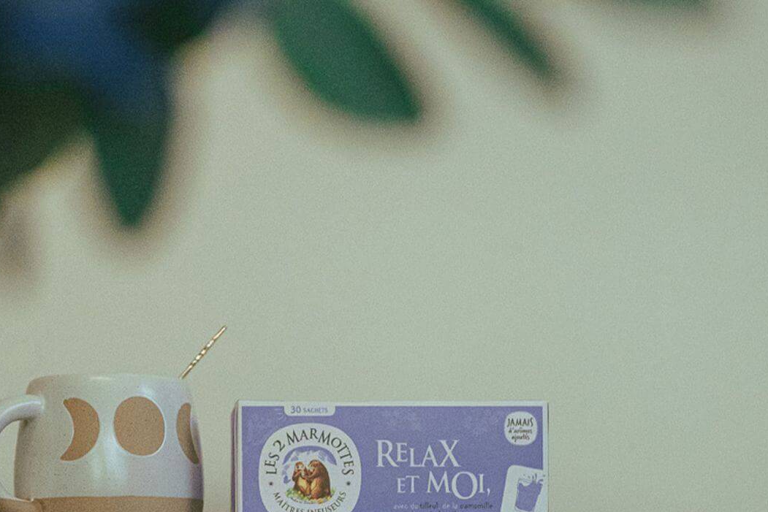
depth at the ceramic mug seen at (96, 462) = 103 centimeters
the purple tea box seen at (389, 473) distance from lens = 104 centimeters
